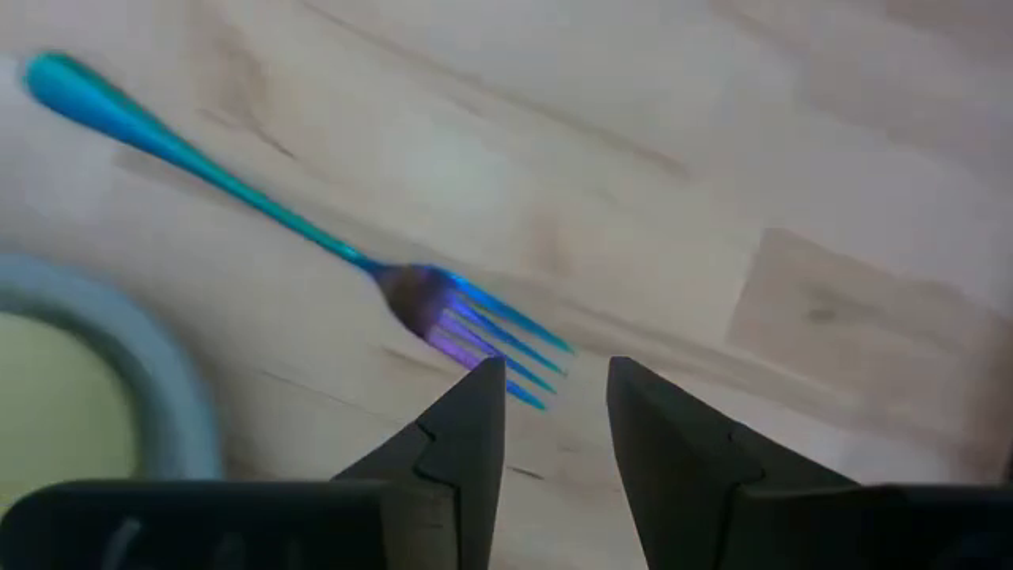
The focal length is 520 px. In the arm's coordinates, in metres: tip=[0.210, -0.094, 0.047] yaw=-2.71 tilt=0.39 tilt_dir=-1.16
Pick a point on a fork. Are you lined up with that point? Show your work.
Fork: at (445, 309)
Spot straight below the gripper: (537, 348)
Gap right in the image ≈ -0.031 m
Gap up in the image ≈ 0.013 m
Image right, in the arm's axes = (cos(yaw), sin(yaw)) = (cos(-2.71), sin(-2.71)) = (-0.908, -0.418)
Image up, in the arm's axes = (-sin(yaw), cos(yaw)) = (0.418, -0.908)
Move = gap right × image right + gap up × image up = -0.031 × (-0.908, -0.418) + 0.013 × (0.418, -0.908) = (0.034, 0.001) m
Target = tip + move = (0.210, -0.094) + (0.034, 0.001) = (0.244, -0.093) m
Length of the move = √(0.034² + 0.001²) = 0.034 m
Lined up (within 0.02 m)? 0.034 ≥ 0.02, so no
